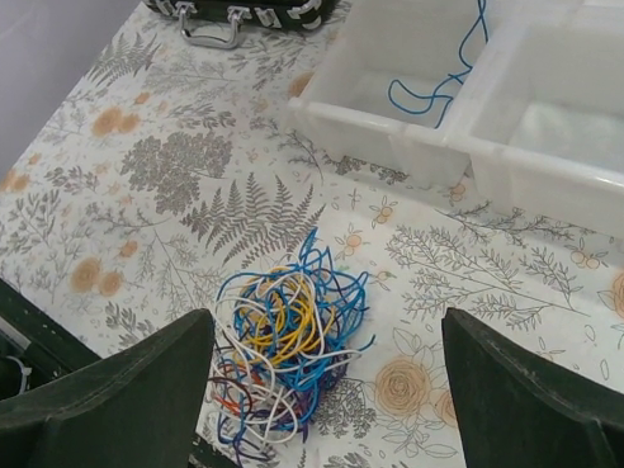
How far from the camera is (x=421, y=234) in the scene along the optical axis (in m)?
0.395

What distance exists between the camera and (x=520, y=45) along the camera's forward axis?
0.350 metres

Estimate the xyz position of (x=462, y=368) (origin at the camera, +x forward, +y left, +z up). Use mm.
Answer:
(126, -39, -35)

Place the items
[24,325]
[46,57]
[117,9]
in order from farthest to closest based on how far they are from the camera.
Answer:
[117,9], [46,57], [24,325]

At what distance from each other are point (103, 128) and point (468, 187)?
469 millimetres

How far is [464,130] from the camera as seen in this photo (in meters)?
0.330

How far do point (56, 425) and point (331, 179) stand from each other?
401 millimetres

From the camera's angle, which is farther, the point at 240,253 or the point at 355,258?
the point at 240,253

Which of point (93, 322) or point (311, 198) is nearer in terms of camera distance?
point (311, 198)

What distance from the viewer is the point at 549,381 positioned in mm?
88

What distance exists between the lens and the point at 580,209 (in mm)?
320

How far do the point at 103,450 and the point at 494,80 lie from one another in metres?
0.336

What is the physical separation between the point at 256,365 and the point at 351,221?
155 millimetres

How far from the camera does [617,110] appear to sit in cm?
37.2

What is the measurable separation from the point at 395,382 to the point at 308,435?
0.074 m

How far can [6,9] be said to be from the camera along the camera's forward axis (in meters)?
0.680

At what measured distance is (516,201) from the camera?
1.178 feet

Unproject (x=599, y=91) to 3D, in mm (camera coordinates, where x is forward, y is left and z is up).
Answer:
(365, -214, 106)

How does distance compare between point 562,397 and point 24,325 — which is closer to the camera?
point 562,397

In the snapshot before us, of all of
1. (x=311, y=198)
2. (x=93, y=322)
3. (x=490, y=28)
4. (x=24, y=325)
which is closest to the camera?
(x=490, y=28)

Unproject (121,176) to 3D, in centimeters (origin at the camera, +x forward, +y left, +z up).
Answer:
(58.3, 21.9, 6.5)

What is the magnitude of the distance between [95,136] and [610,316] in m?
0.597

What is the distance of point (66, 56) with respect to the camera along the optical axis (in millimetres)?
755
